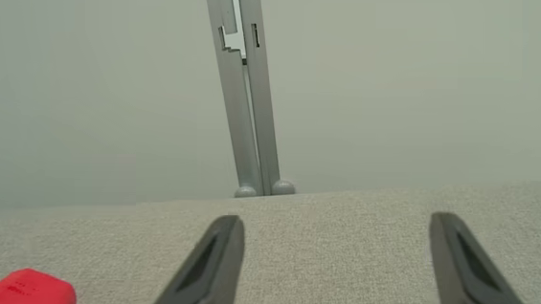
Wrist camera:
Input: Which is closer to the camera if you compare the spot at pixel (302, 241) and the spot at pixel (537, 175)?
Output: the spot at pixel (302, 241)
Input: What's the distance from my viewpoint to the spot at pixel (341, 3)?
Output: 0.655 metres
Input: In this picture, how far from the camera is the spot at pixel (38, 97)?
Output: 0.720 metres
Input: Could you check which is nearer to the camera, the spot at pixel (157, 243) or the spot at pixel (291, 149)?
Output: the spot at pixel (157, 243)
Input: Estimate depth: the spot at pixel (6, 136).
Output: 0.745 metres
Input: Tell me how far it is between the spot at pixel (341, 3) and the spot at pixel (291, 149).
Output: 0.227 metres
